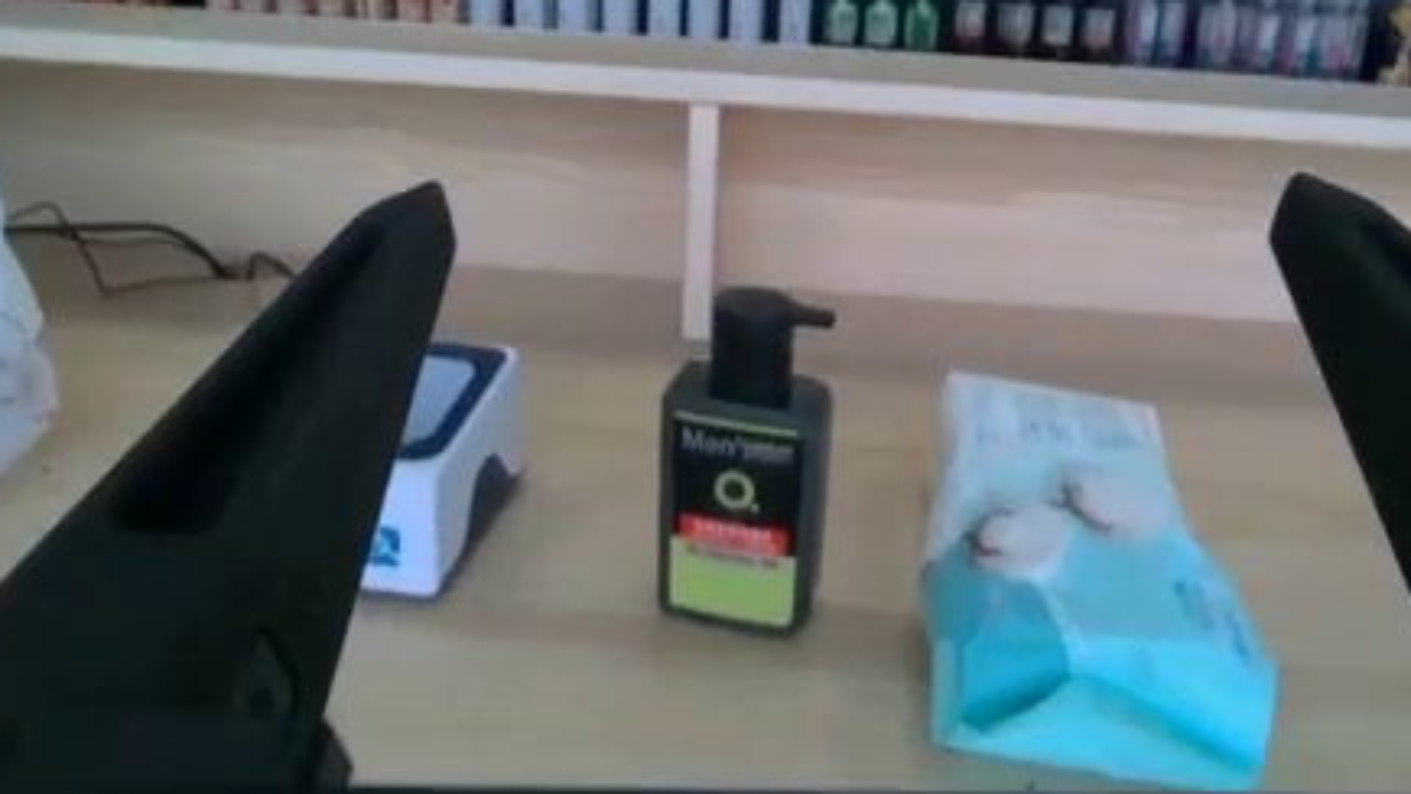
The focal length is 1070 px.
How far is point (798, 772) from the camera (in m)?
0.361
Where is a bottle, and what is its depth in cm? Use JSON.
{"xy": [742, 408], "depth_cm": 36.5}
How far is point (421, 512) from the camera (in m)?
0.400
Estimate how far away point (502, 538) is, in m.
0.477
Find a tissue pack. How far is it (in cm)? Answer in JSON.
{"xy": [1103, 665], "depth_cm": 32.6}
